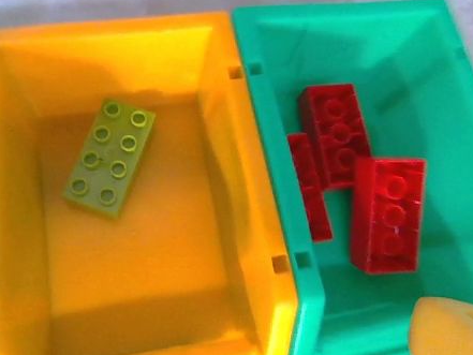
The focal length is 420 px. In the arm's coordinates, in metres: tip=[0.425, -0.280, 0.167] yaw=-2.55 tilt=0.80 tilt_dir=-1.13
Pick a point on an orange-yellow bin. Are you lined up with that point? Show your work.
Orange-yellow bin: at (159, 309)
Spot straight below the gripper: (157, 312)
Error right in the picture ≈ 0.001 m
Error up in the picture ≈ 0.002 m
Picture right, in the arm's axes = (cos(yaw), sin(yaw)) = (cos(-2.55), sin(-2.55)) = (-0.830, -0.558)
Picture up, in the arm's axes = (-sin(yaw), cos(yaw)) = (0.558, -0.830)
Move = error right · picture right + error up · picture up = 0.001 · (-0.830, -0.558) + 0.002 · (0.558, -0.830) = (0.000, -0.002) m
Target = tip + move = (0.425, -0.280) + (0.000, -0.002) = (0.425, -0.282) m
Length of the move = √(0.000² + (-0.002)²) = 0.002 m
Lined up (within 0.02 m)? 0.002 < 0.02, so yes
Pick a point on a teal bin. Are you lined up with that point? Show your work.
Teal bin: at (400, 52)
Spot straight below the gripper: (157, 312)
Error right in the picture ≈ 0.136 m
Error up in the picture ≈ 0.148 m
Picture right, in the arm's axes = (cos(yaw), sin(yaw)) = (cos(-2.55), sin(-2.55)) = (-0.830, -0.558)
Picture up, in the arm's axes = (-sin(yaw), cos(yaw)) = (0.558, -0.830)
Move = error right · picture right + error up · picture up = 0.136 · (-0.830, -0.558) + 0.148 · (0.558, -0.830) = (-0.030, -0.199) m
Target = tip + move = (0.425, -0.280) + (-0.030, -0.199) = (0.395, -0.479) m
Length of the move = √((-0.030)² + (-0.199)²) = 0.201 m
Lined up (within 0.02 m)? 0.201 ≥ 0.02, so no
